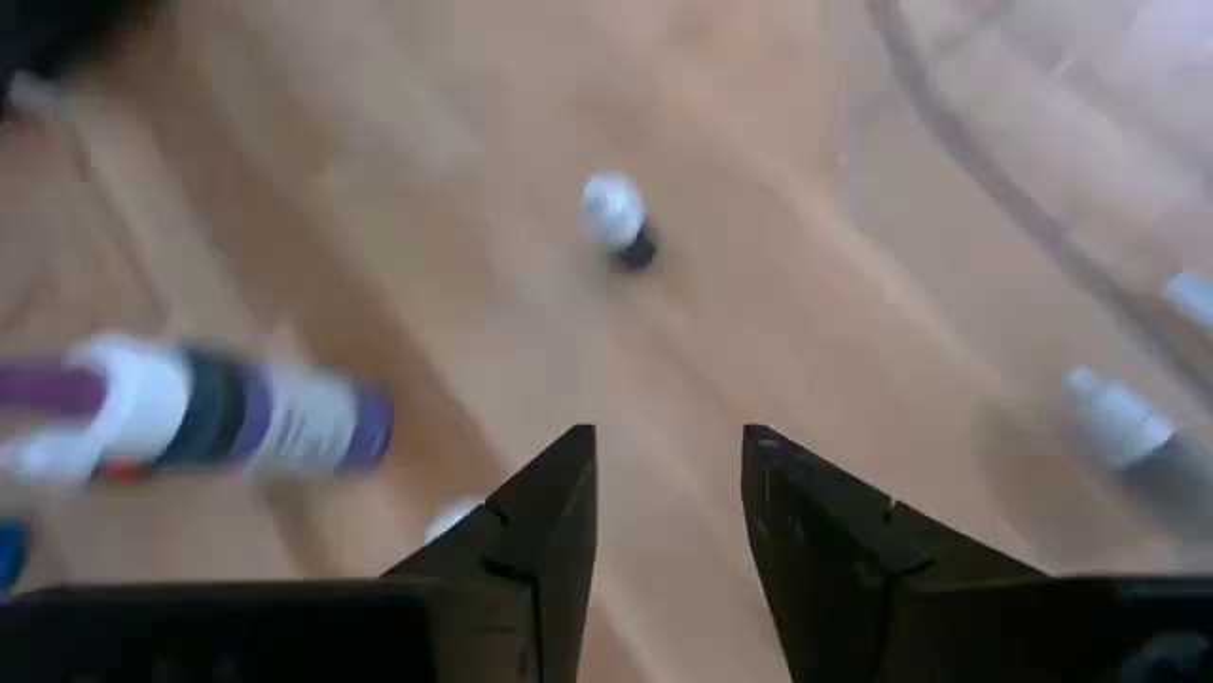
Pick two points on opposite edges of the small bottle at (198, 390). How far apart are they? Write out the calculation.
Real size ≈ 3.1 cm
Endpoints: (198, 348), (198, 467)
Size in pixels = 467 − 348 = 119 px
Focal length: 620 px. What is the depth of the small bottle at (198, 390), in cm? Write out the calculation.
Distance from the camera = focal length × real size / size in pixels = 620 × 3.1 / 119 = 16.2 cm
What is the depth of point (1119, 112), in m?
0.191
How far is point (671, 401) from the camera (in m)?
0.206
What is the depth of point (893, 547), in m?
0.063
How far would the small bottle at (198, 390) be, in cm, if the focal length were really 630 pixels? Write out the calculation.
Distance from the camera = focal length × real size / size in pixels = 630 × 3.1 / 119 = 16.4 cm
